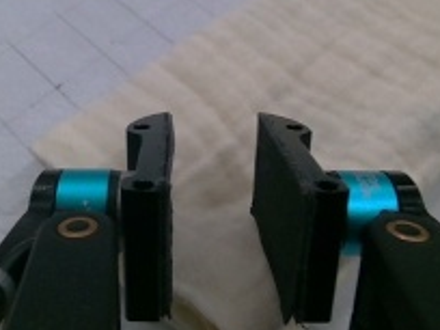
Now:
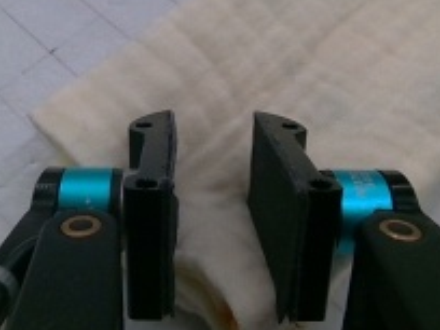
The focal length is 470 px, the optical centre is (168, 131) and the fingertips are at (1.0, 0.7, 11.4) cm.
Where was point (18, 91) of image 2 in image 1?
[26, 124]
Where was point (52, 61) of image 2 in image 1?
[58, 96]
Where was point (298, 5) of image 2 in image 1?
[280, 40]
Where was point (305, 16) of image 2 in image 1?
[287, 48]
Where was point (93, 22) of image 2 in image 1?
[97, 60]
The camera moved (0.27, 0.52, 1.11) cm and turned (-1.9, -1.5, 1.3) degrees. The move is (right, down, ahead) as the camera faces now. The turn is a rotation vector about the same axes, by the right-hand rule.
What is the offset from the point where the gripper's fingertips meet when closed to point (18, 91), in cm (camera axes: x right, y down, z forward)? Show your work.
Same point in image 1: (26, 124)
Lens distortion: small
With the camera's turn undone = (26, 124) rotated by (1.9, 1.5, -1.3) degrees = (39, 112)
Parallax in x = 39 - 18 = 21 px
Pixels from centre = 39 - 168 = -129 px
Depth = (focal length · move right - pixels from centre · move ahead) / parallax = (470 · 0.27 - (-129) · 1.11) / 21 = (126.9 - (-143.19)) / 21 = 270.09 / 21 = 12.9 cm
Right of the camera = (x - centre x) · depth / focal length = (18 - 168) · 12.9 / 470 = -4.1 cm
Down from the camera = (y - centre y) · depth / focal length = (91 - 131) · 12.9 / 470 = -1.1 cm
Offset = (right, down, depth) - fingertips = (-4.1, -1.1, 12.9) - (1.0, 0.7, 11.4) = (-5.1, -1.8, 1.5) cm
Would closing now pinch that exact spot? no
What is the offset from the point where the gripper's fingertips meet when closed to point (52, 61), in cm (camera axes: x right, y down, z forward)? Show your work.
Same point in image 1: (58, 96)
Lens distortion: small
With the camera's turn undone = (58, 96) rotated by (1.9, 1.5, -1.3) degrees = (70, 83)
Parallax in y = 83 - 61 = 22 px
Pixels from centre = 83 - 131 = -48 px
Depth = (focal length · move down - pixels from centre · move ahead) / parallax = (470 · 0.52 - (-48) · 1.11) / 22 = (244.4 - (-53.28)) / 22 = 297.68 / 22 = 13.5 cm
Right of the camera = (x - centre x) · depth / focal length = (52 - 168) · 13.5 / 470 = -3.3 cm
Down from the camera = (y - centre y) · depth / focal length = (61 - 131) · 13.5 / 470 = -2.0 cm
Offset = (right, down, depth) - fingertips = (-3.3, -2.0, 13.5) - (1.0, 0.7, 11.4) = (-4.3, -2.7, 2.1) cm
Would closing now pinch that exact spot? no
